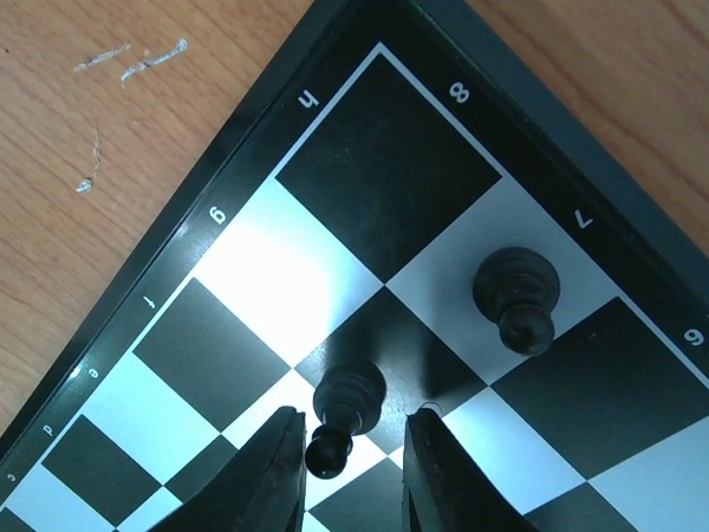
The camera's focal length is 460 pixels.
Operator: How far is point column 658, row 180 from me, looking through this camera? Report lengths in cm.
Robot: Roughly 9.3 cm.
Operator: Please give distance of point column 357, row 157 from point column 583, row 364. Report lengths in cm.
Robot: 6.1 cm or so.
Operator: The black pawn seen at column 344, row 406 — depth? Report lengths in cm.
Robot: Its depth is about 9.9 cm.
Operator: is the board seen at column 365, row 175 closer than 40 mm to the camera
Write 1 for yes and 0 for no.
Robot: 0
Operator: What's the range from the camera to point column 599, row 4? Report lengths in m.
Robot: 0.086 m, roughly.
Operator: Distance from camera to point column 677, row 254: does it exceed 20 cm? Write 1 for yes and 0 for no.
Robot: 0
